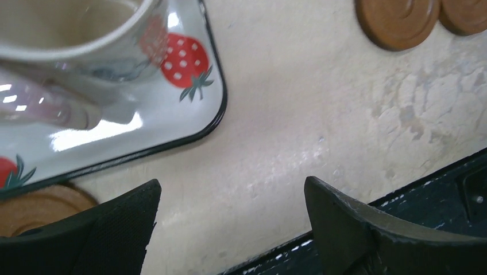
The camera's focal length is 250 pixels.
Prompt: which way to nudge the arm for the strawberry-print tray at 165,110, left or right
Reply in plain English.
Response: Left for the strawberry-print tray.

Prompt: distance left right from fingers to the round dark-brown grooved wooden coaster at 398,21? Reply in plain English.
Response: Estimate: 18 centimeters right.

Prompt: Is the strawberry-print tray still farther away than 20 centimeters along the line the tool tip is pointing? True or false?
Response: false

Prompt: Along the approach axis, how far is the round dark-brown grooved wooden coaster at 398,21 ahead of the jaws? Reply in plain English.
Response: Looks like 20 centimeters.

